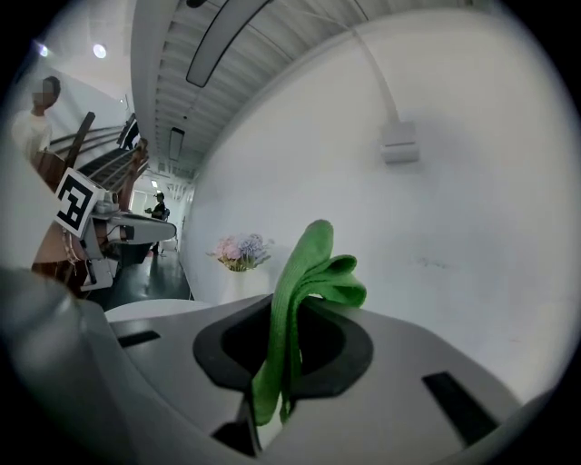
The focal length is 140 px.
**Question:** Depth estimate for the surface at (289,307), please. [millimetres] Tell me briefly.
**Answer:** The surface at (289,307) lies at roughly 88 mm from the camera.

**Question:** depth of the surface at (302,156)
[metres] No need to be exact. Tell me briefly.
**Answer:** Along the camera's viewing axis, the surface at (302,156) is 0.48 m out.

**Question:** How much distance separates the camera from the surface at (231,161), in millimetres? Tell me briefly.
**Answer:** The distance from the camera to the surface at (231,161) is 1054 mm.

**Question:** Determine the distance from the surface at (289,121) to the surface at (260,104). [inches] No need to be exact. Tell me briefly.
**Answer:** distance from the surface at (289,121) to the surface at (260,104) is roughly 25 in

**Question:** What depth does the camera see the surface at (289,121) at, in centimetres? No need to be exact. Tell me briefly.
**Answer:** In this image, the depth of the surface at (289,121) is roughly 57 cm.

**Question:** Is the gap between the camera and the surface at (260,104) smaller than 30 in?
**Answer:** no

